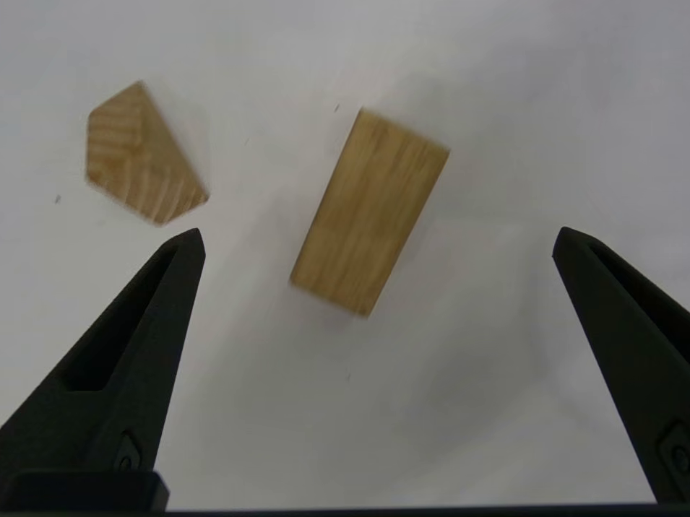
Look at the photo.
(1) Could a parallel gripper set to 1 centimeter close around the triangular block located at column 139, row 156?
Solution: No
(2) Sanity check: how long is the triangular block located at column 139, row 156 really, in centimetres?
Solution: 4.7 centimeters
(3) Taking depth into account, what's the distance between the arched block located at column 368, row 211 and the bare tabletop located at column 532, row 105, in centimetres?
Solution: 6.8 centimeters
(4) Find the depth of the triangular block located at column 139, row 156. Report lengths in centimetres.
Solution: 15.1 centimeters
